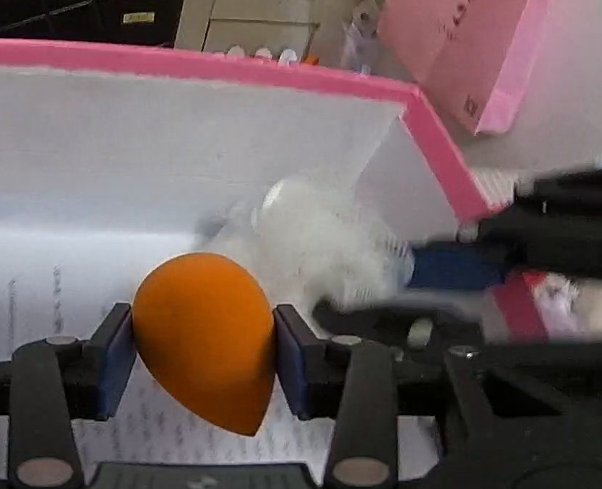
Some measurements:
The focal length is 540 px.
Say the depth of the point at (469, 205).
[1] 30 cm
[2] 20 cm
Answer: 2
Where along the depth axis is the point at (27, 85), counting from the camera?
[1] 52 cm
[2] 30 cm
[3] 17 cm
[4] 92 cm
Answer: 3
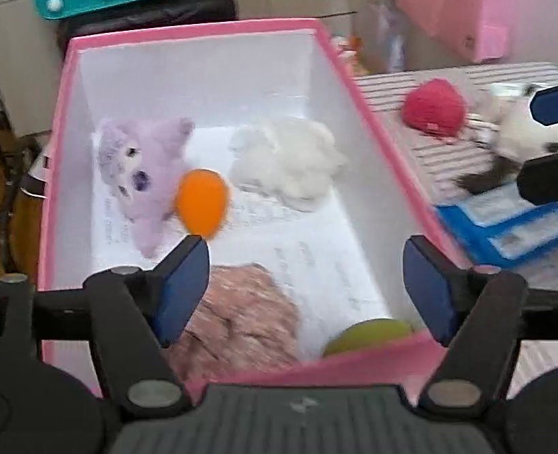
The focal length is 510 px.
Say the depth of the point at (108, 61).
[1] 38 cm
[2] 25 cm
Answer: 1
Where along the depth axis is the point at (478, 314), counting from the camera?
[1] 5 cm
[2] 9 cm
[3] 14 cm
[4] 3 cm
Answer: 2
